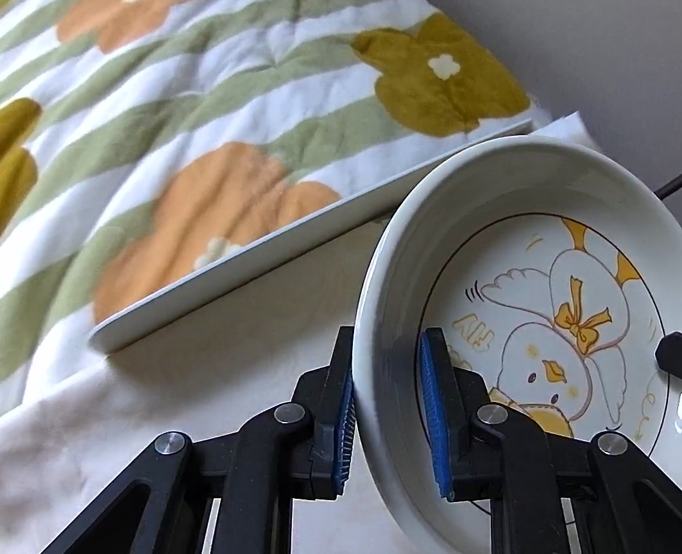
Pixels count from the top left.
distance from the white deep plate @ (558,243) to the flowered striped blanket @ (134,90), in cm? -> 49.4
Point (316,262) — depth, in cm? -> 17.7
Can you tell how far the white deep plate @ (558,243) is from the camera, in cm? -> 13.3
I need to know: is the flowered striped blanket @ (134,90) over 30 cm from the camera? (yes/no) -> Yes.
